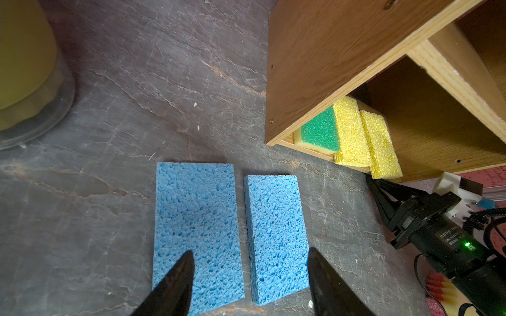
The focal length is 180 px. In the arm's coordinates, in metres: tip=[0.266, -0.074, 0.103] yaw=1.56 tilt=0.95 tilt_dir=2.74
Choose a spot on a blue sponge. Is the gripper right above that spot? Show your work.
Blue sponge: pixel (195, 215)
Going straight down, the gripper lands at: (206, 250)
Gap right in the picture ≈ -0.012 m
Gap up in the picture ≈ 0.027 m
Picture right, in the arm's axes = (cos(yaw), sin(yaw)) = (cos(1.56), sin(1.56)) = (0.011, 1.000)
Picture up, in the arm's axes = (-sin(yaw), cos(yaw)) = (-1.000, 0.011)
Move = gap right · picture right + gap up · picture up = -0.012 · (0.011, 1.000) + 0.027 · (-1.000, 0.011) = (-0.027, -0.012) m
New position = tip + move = (0.266, -0.074) + (-0.027, -0.012) = (0.239, -0.086) m
Length of the move = √((-0.027)² + (-0.012)²) = 0.030 m
Lined up (within 0.02 m)? 0.030 ≥ 0.02, so no
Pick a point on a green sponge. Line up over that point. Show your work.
Green sponge: pixel (317, 136)
Going straight down, the gripper lands at: (206, 250)
Gap right in the picture ≈ 0.134 m
Gap up in the picture ≈ 0.126 m
Picture right, in the arm's axes = (cos(yaw), sin(yaw)) = (cos(1.56), sin(1.56)) = (0.011, 1.000)
Picture up, in the arm's axes = (-sin(yaw), cos(yaw)) = (-1.000, 0.011)
Move = gap right · picture right + gap up · picture up = 0.134 · (0.011, 1.000) + 0.126 · (-1.000, 0.011) = (-0.125, 0.135) m
New position = tip + move = (0.266, -0.074) + (-0.125, 0.135) = (0.141, 0.061) m
Length of the move = √((-0.125)² + 0.135²) = 0.184 m
Lined up to begin with (within 0.02 m)? 0.184 ≥ 0.02, so no
